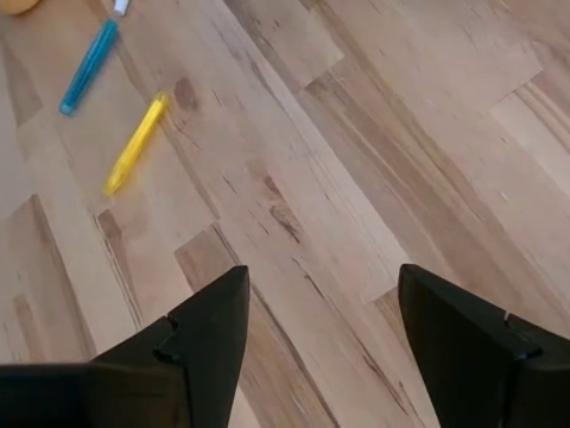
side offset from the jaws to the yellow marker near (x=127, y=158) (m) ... 0.136 to the left
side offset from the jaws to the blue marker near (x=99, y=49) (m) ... 0.175 to the left
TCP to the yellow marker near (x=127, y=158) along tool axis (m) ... 0.192
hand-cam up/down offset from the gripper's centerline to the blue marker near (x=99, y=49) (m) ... 0.072 up
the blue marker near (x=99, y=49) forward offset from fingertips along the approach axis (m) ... 0.255
